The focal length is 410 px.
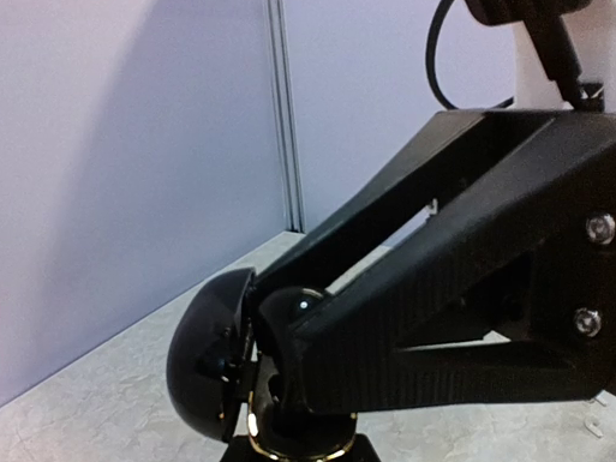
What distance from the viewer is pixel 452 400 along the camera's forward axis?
67 millimetres

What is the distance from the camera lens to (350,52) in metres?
0.768

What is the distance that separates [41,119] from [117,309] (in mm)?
310

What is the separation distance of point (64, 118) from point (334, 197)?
59.1 centimetres

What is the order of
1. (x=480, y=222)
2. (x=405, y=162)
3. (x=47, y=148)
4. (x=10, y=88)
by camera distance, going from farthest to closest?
(x=47, y=148) → (x=10, y=88) → (x=405, y=162) → (x=480, y=222)

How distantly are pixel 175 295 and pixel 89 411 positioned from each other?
302 millimetres

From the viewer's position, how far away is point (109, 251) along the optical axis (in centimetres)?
57.0

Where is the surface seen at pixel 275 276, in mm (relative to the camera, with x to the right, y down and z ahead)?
(-6, 9, 82)

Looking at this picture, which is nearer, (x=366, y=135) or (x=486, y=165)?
(x=486, y=165)

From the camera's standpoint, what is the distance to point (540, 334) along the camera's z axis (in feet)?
0.257

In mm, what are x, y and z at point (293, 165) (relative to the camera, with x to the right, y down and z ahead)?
(-33, -151, 929)

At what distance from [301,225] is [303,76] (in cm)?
34.8

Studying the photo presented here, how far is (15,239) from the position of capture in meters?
0.439

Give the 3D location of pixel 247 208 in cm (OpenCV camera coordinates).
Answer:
(-12.4, -4.7, 84.1)

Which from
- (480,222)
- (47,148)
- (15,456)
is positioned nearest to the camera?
(480,222)

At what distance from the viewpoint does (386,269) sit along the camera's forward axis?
6.3cm

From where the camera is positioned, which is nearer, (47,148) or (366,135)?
(47,148)

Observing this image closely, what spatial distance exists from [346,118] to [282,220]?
0.919 feet

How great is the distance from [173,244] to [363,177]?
0.412m

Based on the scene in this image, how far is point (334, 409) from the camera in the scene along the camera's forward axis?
61mm

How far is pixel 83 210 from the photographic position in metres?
0.526

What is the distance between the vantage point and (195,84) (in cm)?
67.4
